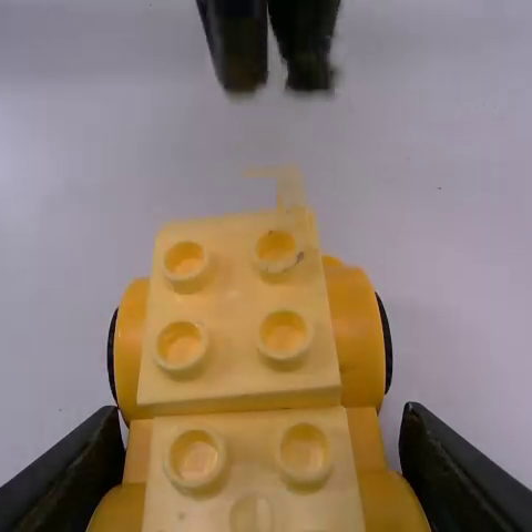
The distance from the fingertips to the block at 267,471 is 3 centimetres.
